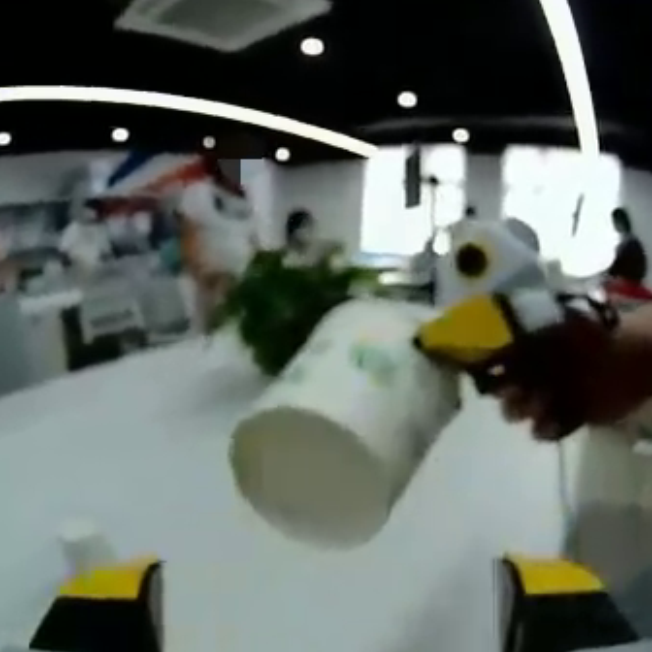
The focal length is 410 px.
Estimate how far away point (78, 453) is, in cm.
63.7
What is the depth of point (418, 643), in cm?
32.4
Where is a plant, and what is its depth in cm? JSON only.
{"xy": [280, 299], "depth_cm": 74.0}
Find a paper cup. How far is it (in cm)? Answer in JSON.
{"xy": [326, 453], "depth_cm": 11.8}
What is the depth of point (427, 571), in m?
0.41
